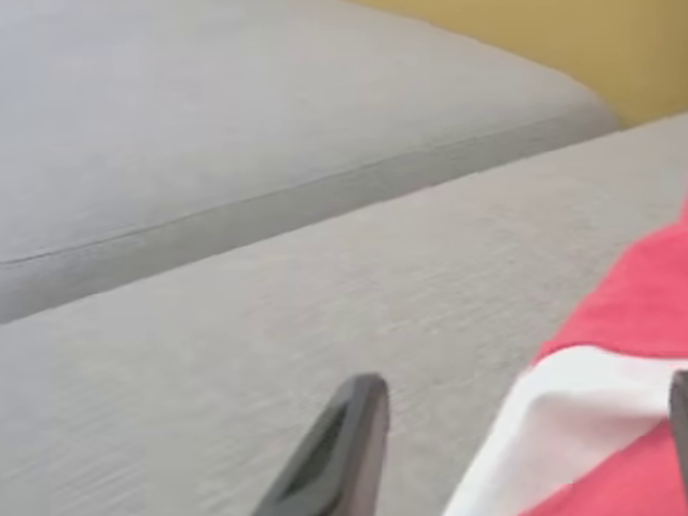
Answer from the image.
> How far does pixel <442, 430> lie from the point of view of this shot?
about 20.7 centimetres
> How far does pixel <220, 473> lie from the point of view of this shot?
about 21.1 centimetres
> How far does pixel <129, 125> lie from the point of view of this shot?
about 60.5 centimetres
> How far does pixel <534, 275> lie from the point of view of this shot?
about 28.0 centimetres
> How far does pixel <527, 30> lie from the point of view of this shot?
about 79.3 centimetres
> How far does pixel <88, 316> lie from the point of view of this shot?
about 31.7 centimetres
